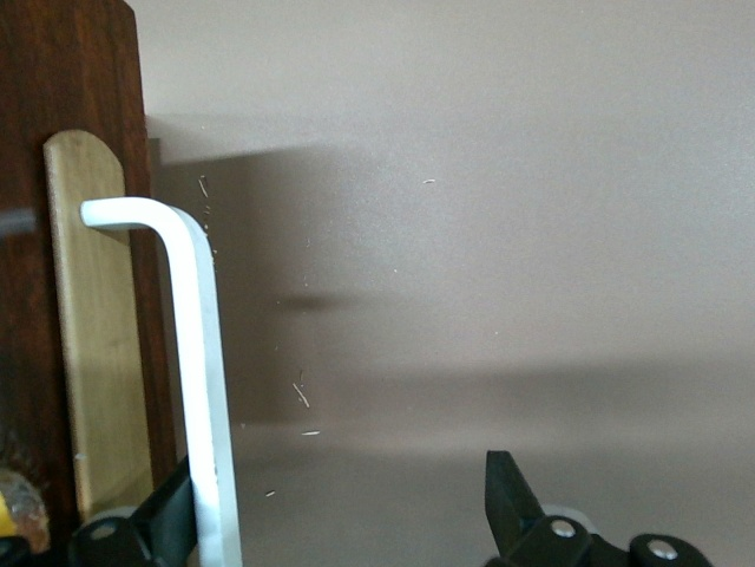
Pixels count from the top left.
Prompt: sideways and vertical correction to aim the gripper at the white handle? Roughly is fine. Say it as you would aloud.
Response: Left six centimetres / up nine centimetres.

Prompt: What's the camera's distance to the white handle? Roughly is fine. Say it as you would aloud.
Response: Thirteen centimetres.

